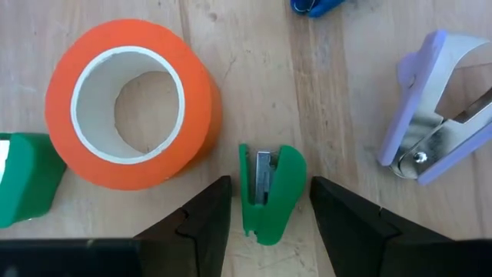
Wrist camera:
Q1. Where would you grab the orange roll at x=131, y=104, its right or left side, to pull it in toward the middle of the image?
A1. Right.

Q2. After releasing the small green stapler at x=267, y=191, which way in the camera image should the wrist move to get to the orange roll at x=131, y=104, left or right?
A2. Left.

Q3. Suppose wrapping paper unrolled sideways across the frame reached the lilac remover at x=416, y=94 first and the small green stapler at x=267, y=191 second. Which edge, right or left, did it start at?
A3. Right.

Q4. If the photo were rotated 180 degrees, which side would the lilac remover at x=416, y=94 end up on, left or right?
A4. Left.

